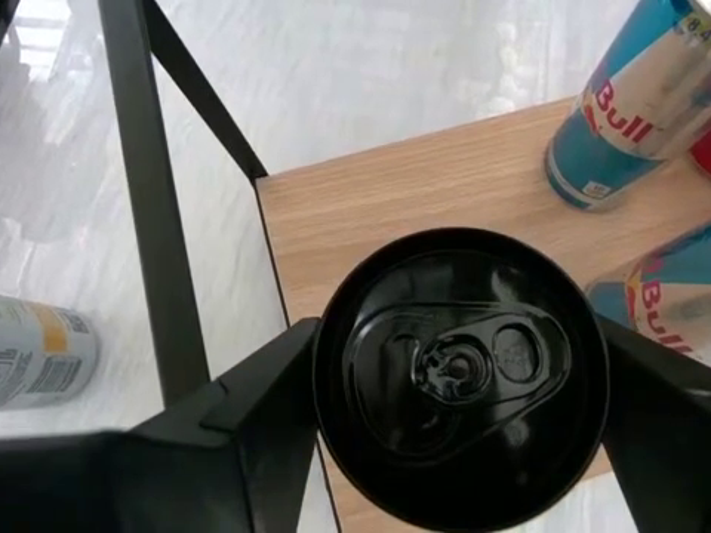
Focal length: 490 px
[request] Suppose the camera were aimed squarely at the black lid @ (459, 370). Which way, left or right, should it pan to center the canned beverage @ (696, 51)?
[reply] right
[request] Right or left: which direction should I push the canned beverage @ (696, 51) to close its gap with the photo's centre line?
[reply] left
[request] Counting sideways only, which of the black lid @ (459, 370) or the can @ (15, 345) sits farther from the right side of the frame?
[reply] the can
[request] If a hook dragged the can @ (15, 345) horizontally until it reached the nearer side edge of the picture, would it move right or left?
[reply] left
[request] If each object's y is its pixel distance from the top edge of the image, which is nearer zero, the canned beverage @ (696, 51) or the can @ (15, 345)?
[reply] the canned beverage
